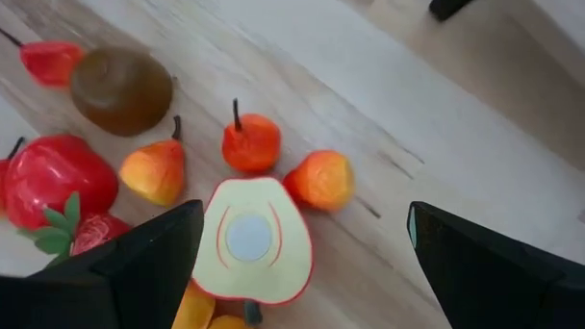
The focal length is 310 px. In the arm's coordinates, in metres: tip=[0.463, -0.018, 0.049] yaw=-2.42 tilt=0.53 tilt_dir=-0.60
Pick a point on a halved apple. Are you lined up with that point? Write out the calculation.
Halved apple: pixel (250, 240)
Spot straight below the gripper: (312, 212)
Error right in the image: about -0.028 m
Error up in the image: about -0.013 m
Image right, in the arm's axes = (cos(yaw), sin(yaw)) = (cos(-2.42), sin(-2.42)) = (-0.751, -0.661)
Image up, in the arm's axes = (-sin(yaw), cos(yaw)) = (0.661, -0.751)
Move = error right * image right + error up * image up = -0.028 * (-0.751, -0.661) + (-0.013) * (0.661, -0.751) = (0.012, 0.028) m
New position = tip + move = (0.463, -0.018) + (0.012, 0.028) = (0.475, 0.010) m
Length of the move = sqrt(0.012^2 + 0.028^2) = 0.030 m
Lined up (within 0.02 m)? 0.030 >= 0.02, so no
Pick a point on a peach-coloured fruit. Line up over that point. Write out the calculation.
Peach-coloured fruit: pixel (322, 179)
Spot straight below the gripper: (312, 212)
Error right in the image: about 0.005 m
Error up in the image: about 0.014 m
Image right, in the arm's axes = (cos(yaw), sin(yaw)) = (cos(-2.42), sin(-2.42)) = (-0.751, -0.661)
Image up, in the arm's axes = (-sin(yaw), cos(yaw)) = (0.661, -0.751)
Move = error right * image right + error up * image up = 0.005 * (-0.751, -0.661) + 0.014 * (0.661, -0.751) = (0.005, -0.014) m
New position = tip + move = (0.463, -0.018) + (0.005, -0.014) = (0.468, -0.032) m
Length of the move = sqrt(0.005^2 + (-0.014)^2) = 0.015 m
Lined up already (within 0.02 m)? 0.015 < 0.02, so yes
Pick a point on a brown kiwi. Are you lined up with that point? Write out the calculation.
Brown kiwi: pixel (121, 89)
Spot straight below the gripper: (312, 212)
Error right in the image: about -0.095 m
Error up in the image: about 0.060 m
Image right, in the arm's axes = (cos(yaw), sin(yaw)) = (cos(-2.42), sin(-2.42)) = (-0.751, -0.661)
Image up, in the arm's axes = (-sin(yaw), cos(yaw)) = (0.661, -0.751)
Move = error right * image right + error up * image up = -0.095 * (-0.751, -0.661) + 0.060 * (0.661, -0.751) = (0.111, 0.018) m
New position = tip + move = (0.463, -0.018) + (0.111, 0.018) = (0.574, 0.000) m
Length of the move = sqrt(0.111^2 + 0.018^2) = 0.112 m
Lined up (within 0.02 m)? 0.112 >= 0.02, so no
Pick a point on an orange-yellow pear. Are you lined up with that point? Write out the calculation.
Orange-yellow pear: pixel (154, 173)
Spot straight below the gripper: (312, 212)
Error right in the image: about -0.076 m
Error up in the image: about 0.018 m
Image right, in the arm's axes = (cos(yaw), sin(yaw)) = (cos(-2.42), sin(-2.42)) = (-0.751, -0.661)
Image up, in the arm's axes = (-sin(yaw), cos(yaw)) = (0.661, -0.751)
Move = error right * image right + error up * image up = -0.076 * (-0.751, -0.661) + 0.018 * (0.661, -0.751) = (0.069, 0.037) m
New position = tip + move = (0.463, -0.018) + (0.069, 0.037) = (0.532, 0.019) m
Length of the move = sqrt(0.069^2 + 0.037^2) = 0.078 m
Lined up (within 0.02 m)? 0.078 >= 0.02, so no
